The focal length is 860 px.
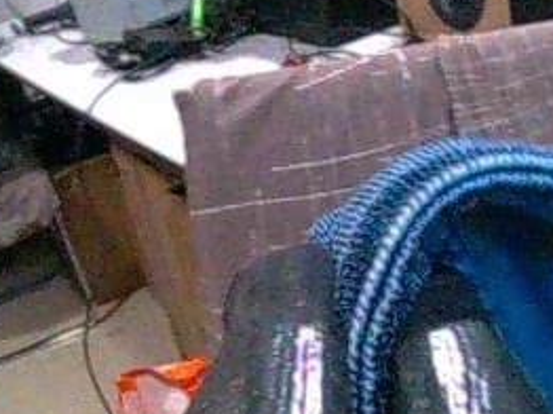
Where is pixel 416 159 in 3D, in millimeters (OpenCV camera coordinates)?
(14, -5, 89)

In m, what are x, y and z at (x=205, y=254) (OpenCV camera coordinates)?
(-0.043, 0.029, 0.525)

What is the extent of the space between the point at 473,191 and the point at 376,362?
0.079ft

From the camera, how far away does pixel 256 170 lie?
520mm

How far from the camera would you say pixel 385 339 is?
76 millimetres

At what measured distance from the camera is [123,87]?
1144 millimetres

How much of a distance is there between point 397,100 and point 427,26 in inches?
21.75

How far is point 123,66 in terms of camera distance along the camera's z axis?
1211mm

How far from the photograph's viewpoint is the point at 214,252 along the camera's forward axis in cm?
52.3

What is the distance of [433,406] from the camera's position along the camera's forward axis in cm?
6.7

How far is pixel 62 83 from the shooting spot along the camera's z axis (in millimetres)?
1240

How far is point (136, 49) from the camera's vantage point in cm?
122.9

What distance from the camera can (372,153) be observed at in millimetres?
515

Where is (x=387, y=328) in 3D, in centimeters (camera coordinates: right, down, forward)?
(1.0, 1.1, 7.6)
